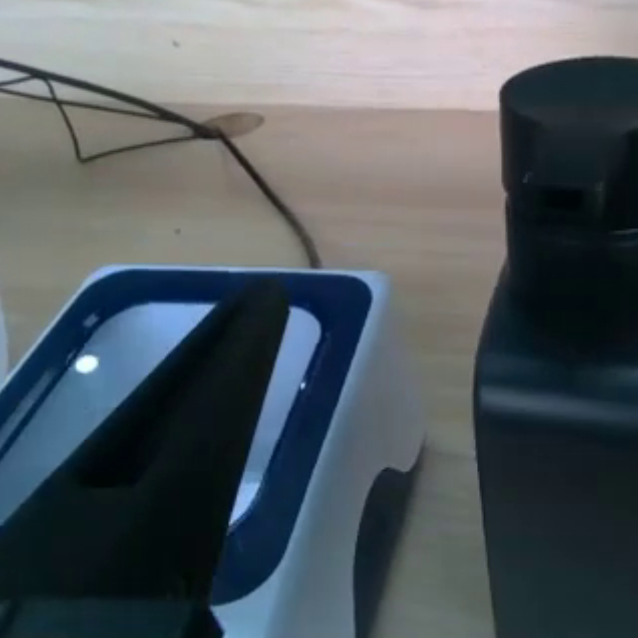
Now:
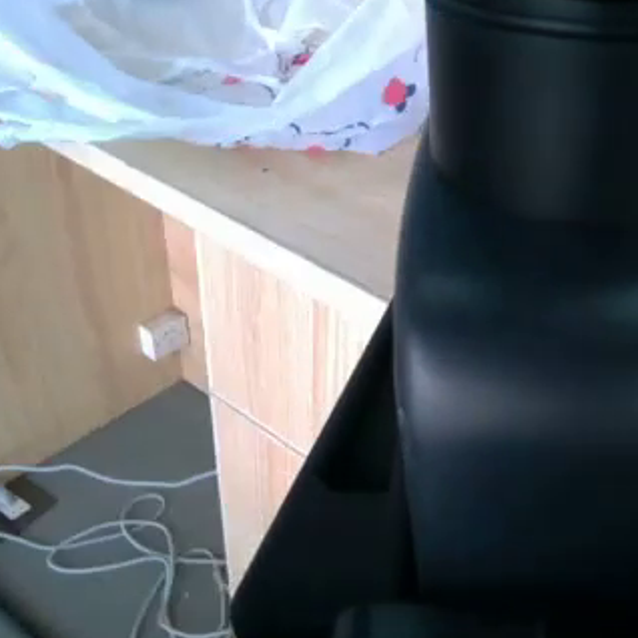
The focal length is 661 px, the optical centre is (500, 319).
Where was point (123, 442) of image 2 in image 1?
out of view
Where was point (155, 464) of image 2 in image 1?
out of view
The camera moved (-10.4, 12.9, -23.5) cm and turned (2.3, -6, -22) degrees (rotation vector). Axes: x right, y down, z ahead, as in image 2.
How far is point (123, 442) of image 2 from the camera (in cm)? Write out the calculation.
In image 1: out of view, so can't triangulate
Estimated depth ≈ 126.8 cm
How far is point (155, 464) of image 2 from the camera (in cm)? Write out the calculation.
In image 1: out of view, so can't triangulate
Estimated depth ≈ 124.2 cm
